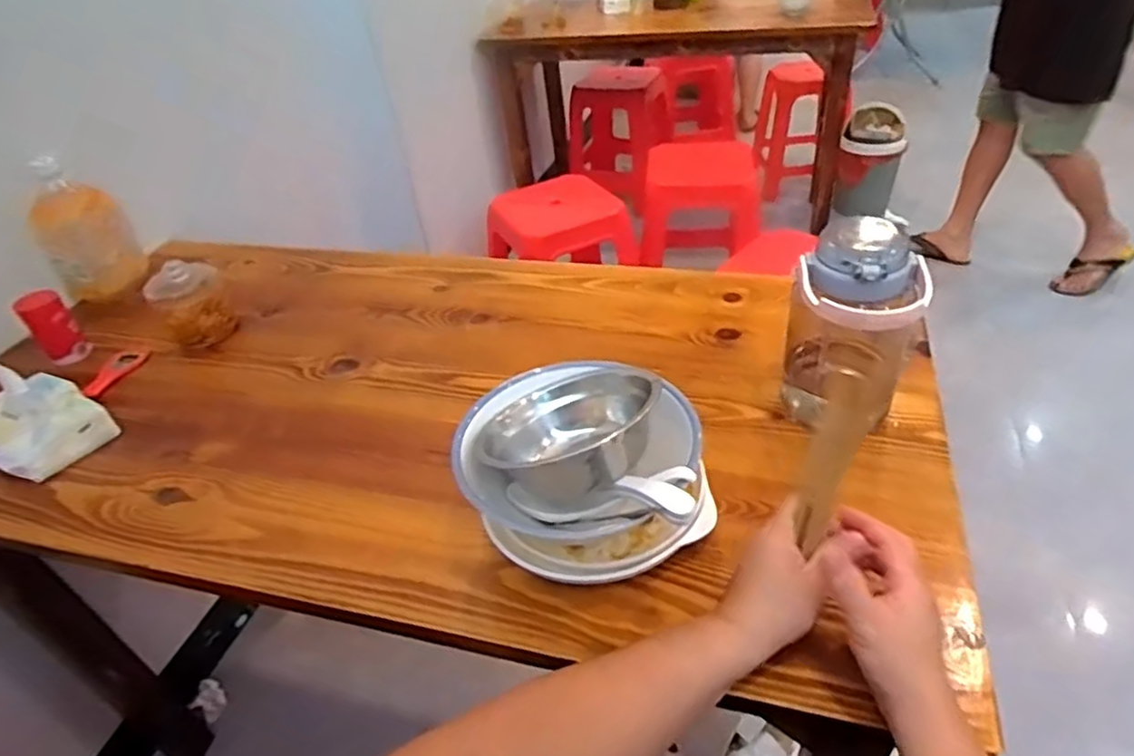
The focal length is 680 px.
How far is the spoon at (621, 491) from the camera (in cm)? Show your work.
Edge pixels: (511, 500), (695, 497)
True size across the view ≈ 14.0 cm
Apparent size = √((695 - 511)² + (500 - 497)²) = 184 px
Depth = focal length · true size / apparent size = 680 · 14.0 / 184 = 51.7 cm
